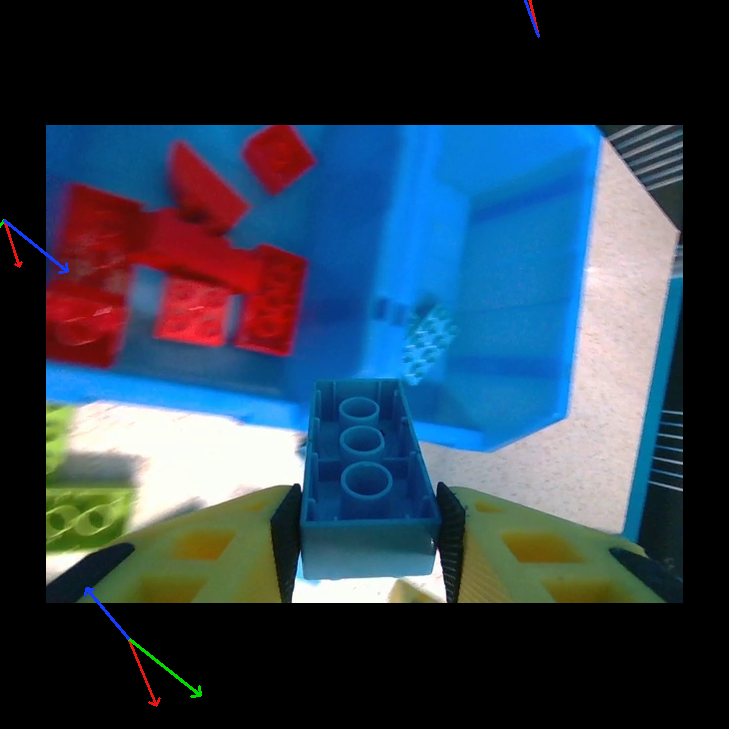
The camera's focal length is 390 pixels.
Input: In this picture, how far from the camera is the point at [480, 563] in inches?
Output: 2.5 inches
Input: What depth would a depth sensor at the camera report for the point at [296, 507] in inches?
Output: 3.5 inches
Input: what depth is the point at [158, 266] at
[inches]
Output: 7.9 inches
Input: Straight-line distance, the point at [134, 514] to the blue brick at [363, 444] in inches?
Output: 7.3 inches
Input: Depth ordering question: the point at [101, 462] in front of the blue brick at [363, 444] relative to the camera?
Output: no
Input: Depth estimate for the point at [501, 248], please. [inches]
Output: 12.4 inches
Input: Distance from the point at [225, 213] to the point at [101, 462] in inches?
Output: 6.1 inches
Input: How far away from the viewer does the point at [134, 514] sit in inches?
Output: 8.8 inches
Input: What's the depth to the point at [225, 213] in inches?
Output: 8.5 inches
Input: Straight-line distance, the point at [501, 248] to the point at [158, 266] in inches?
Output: 9.9 inches
